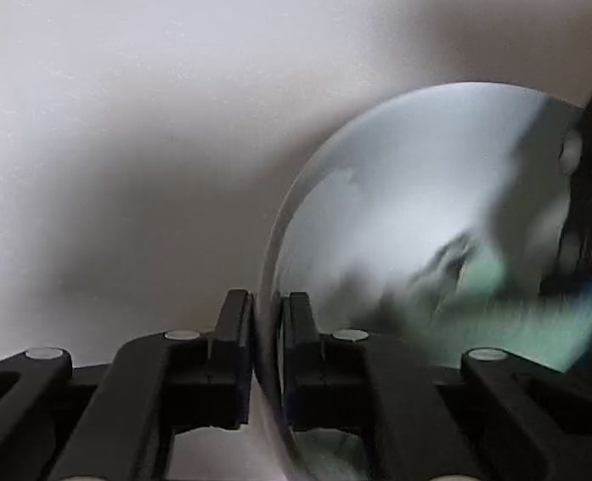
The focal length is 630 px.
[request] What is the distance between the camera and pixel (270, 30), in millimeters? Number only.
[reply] 327
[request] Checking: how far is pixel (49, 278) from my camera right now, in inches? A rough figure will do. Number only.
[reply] 10
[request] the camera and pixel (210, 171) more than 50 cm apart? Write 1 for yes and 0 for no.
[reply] 0
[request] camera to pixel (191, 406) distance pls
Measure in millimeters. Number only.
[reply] 103
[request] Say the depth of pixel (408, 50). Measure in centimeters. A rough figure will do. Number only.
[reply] 34
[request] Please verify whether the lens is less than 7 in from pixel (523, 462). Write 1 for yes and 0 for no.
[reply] 1
